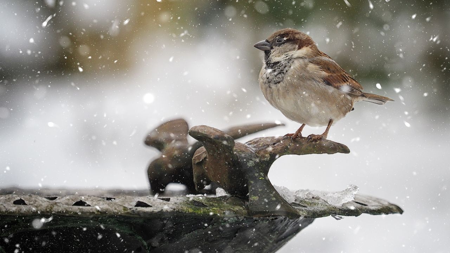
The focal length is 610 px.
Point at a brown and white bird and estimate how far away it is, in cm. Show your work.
Pixel: (307, 82)
Edge pixels: (257, 43), (346, 113)
Span in pixels = √((346 − 257)² + (113 − 43)²) = 113 px
Physical span ≈ 9.3 cm
Distance = focal length × physical span / span in pixels = 610 × 9.3 / 113 = 50.2 cm
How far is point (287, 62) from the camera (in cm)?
49.4
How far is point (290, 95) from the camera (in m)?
0.48
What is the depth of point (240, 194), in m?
0.40
